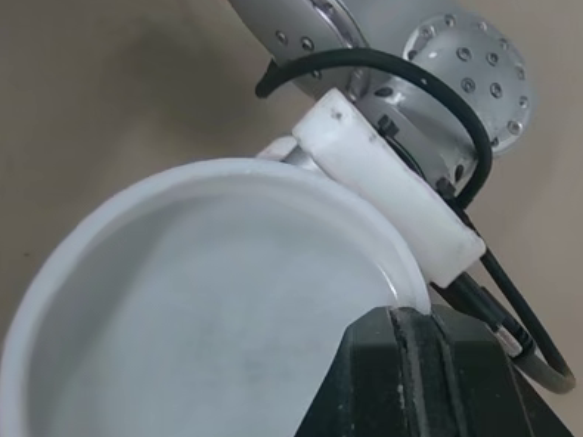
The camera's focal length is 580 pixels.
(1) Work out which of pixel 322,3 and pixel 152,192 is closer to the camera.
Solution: Pixel 152,192
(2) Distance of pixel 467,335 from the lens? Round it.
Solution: 7 centimeters
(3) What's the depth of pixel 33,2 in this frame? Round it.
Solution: 24 centimeters
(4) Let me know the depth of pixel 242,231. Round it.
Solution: 10 centimeters
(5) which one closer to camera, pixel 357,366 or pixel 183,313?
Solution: Pixel 357,366
